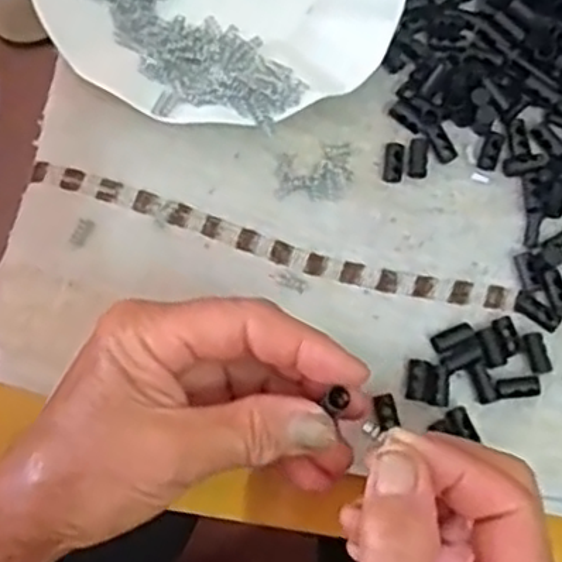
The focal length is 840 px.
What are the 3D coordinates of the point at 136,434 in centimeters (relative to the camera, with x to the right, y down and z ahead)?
(-5.0, 5.2, 28.6)

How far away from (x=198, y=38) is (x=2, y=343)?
0.173 meters

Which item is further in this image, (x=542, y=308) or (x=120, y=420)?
(x=542, y=308)

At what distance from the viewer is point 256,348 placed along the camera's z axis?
0.981 ft

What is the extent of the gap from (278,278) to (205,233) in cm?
4.0

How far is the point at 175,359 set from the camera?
0.966 feet

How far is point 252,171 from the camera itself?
40.0 centimetres

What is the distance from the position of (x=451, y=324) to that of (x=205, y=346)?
0.456 feet

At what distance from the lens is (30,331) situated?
37.5cm

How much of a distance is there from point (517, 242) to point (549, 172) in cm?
3.6

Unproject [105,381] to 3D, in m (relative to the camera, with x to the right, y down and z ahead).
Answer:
(-0.062, 0.035, 0.292)

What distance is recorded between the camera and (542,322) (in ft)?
1.289

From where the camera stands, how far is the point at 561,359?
392mm

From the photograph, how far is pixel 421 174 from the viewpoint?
0.402 meters

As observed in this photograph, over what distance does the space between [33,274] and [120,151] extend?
0.238ft

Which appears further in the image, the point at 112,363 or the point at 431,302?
the point at 431,302

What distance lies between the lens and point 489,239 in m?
0.403

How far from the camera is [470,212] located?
1.325 ft

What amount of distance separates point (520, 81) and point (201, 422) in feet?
0.767

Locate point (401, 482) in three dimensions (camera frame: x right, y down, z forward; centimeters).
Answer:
(3.8, 6.4, 27.9)

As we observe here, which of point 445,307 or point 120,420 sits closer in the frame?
point 120,420
